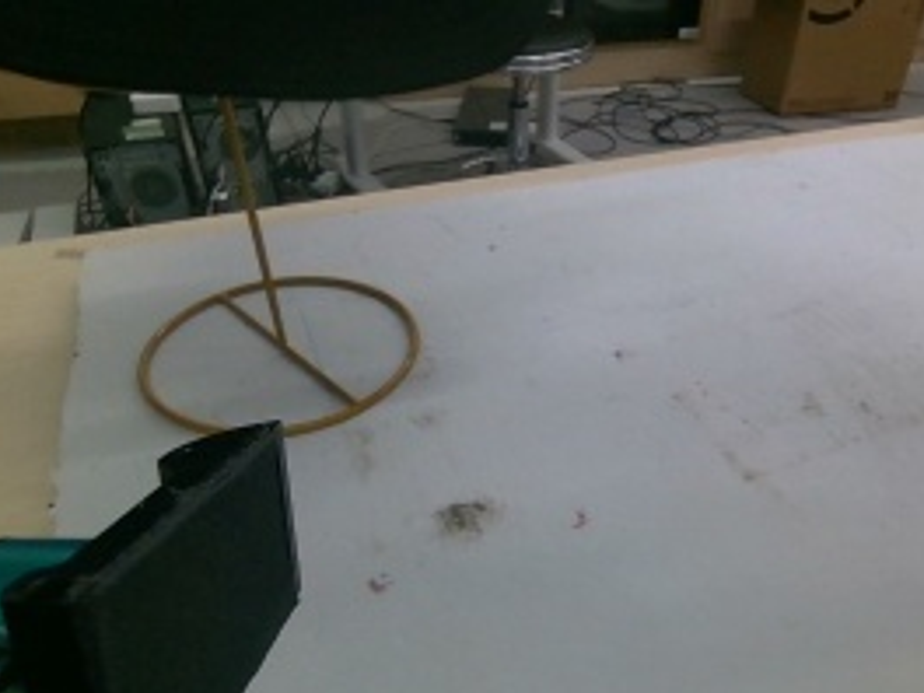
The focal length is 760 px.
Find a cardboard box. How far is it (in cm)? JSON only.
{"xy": [827, 61], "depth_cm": 258.5}
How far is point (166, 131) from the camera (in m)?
1.47
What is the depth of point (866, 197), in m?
0.66
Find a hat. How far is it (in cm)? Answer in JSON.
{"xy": [243, 47], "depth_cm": 25.4}
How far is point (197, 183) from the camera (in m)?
1.57
